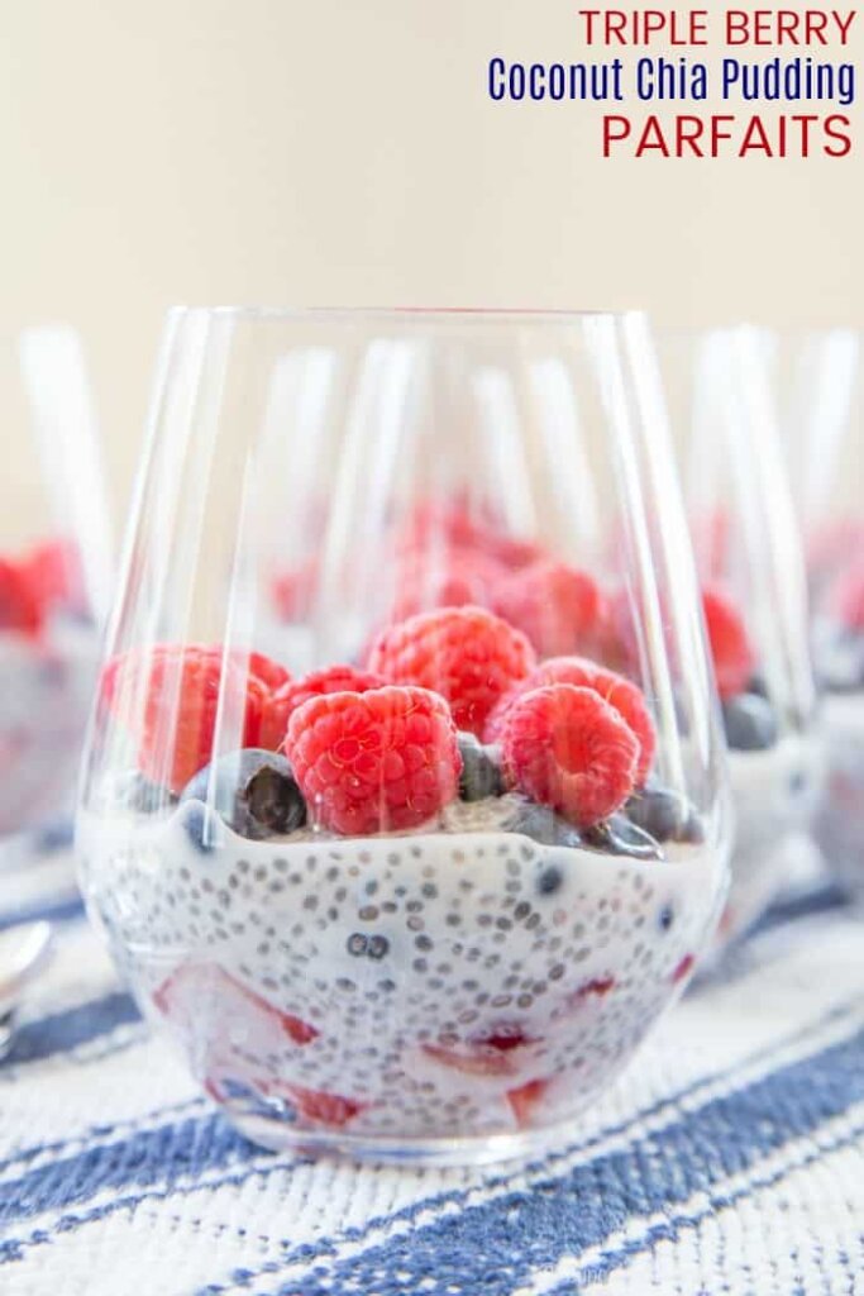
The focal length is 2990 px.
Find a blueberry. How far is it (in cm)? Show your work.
Position in the image: (252, 794)
Edges: (196, 773), (305, 813)
Size in pixels = √((305 − 196)² + (813 − 773)²) = 116 px
Actual size ≈ 1.6 cm
Depth = focal length × actual size ÷ size in pixels = 2990 × 1.6 ÷ 116 = 41.2 cm
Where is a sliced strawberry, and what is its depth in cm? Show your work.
Position in the image: (223, 1003)
Edges: (158, 986), (318, 1032)
Size in pixels = √((318 − 158)² + (1032 − 986)²) = 166 px
Actual size ≈ 2.3 cm
Depth = focal length × actual size ÷ size in pixels = 2990 × 2.3 ÷ 166 = 41.4 cm
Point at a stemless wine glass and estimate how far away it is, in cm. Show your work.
Position in the image: (402, 723)
Edges: (402, 1157), (410, 315)
Size in pixels = √((410 − 402)² + (1157 − 315)²) = 842 px
Actual size ≈ 11.9 cm
Depth = focal length × actual size ÷ size in pixels = 2990 × 11.9 ÷ 842 = 42.3 cm
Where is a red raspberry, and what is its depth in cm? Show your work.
Position in the image: (375, 758)
Edges: (287, 757), (461, 758)
Size in pixels = √((461 − 287)² + (758 − 757)²) = 174 px
Actual size ≈ 2.3 cm
Depth = focal length × actual size ÷ size in pixels = 2990 × 2.3 ÷ 174 = 39.5 cm
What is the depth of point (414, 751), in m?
0.399
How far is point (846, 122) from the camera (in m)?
0.544
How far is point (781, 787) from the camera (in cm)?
52.0
